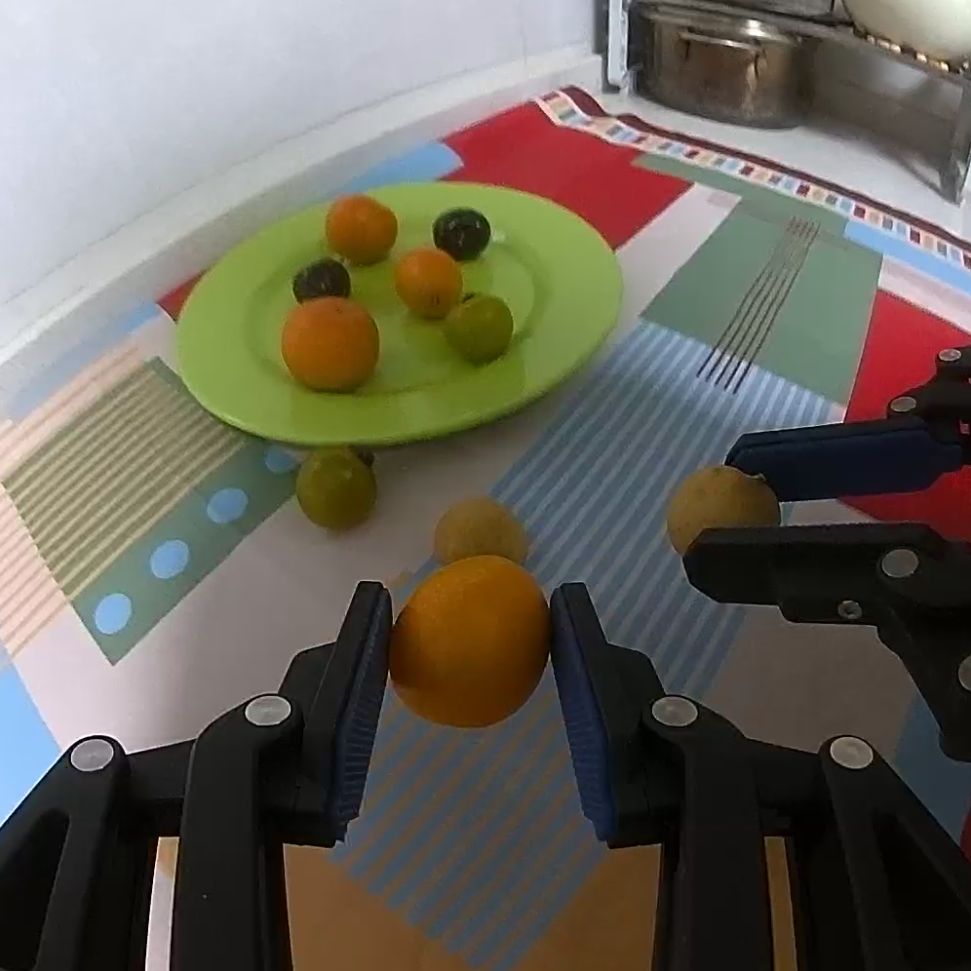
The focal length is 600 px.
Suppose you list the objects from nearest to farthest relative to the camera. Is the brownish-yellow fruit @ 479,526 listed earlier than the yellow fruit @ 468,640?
No.
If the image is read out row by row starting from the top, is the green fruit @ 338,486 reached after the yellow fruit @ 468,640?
No.
